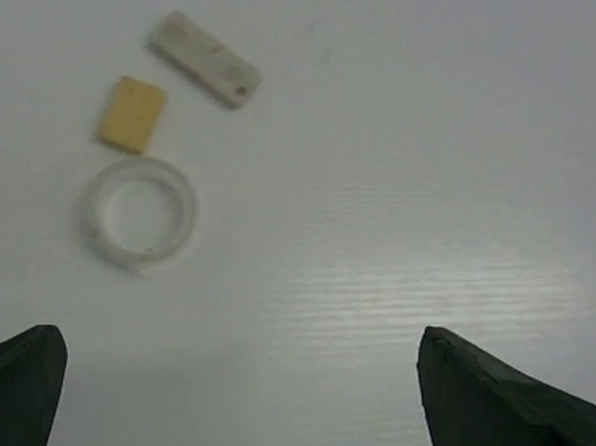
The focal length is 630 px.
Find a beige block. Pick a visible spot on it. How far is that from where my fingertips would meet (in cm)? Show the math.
Where the fingertips would meet: pixel (237, 338), depth ≈ 14.9 cm
Beige block: pixel (138, 102), depth ≈ 29.9 cm
Forward = object depth − fingertip depth = 29.9 − 14.9 = 15.0 cm
Right of the fingertips ≈ -5.3 cm
Down from the fingertips ≈ -9.5 cm
Distance = √(forward² + right² + down²) = √(15.0² + (-5.3)² + (-9.5)²) = 18.5 cm
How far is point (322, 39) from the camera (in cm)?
32.3
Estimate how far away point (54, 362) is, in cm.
14.5
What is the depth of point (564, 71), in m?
0.34
